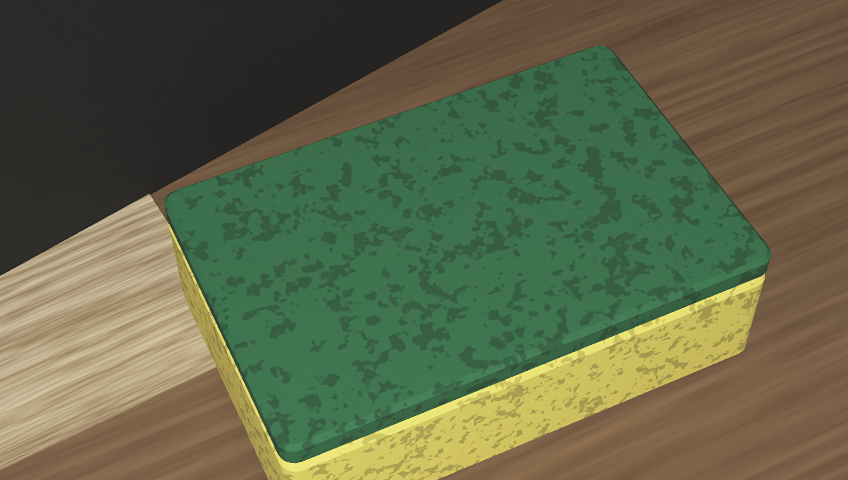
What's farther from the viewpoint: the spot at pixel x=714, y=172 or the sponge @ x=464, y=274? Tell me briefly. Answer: I'd go with the spot at pixel x=714, y=172.
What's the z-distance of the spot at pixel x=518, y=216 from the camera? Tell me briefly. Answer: 0.30 m or so.
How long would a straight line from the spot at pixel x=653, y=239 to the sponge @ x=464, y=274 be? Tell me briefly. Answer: Straight line: 0.04 m.
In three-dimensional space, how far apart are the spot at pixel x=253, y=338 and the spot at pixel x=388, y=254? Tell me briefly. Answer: ~0.03 m
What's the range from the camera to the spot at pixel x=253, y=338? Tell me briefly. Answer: Somewhere near 0.28 m.
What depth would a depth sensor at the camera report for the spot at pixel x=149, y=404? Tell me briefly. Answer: It's roughly 0.31 m from the lens.
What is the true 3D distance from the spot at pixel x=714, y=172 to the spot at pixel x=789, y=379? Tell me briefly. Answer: Somewhere around 0.06 m.
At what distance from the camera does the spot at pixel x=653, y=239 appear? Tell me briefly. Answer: 0.29 m.
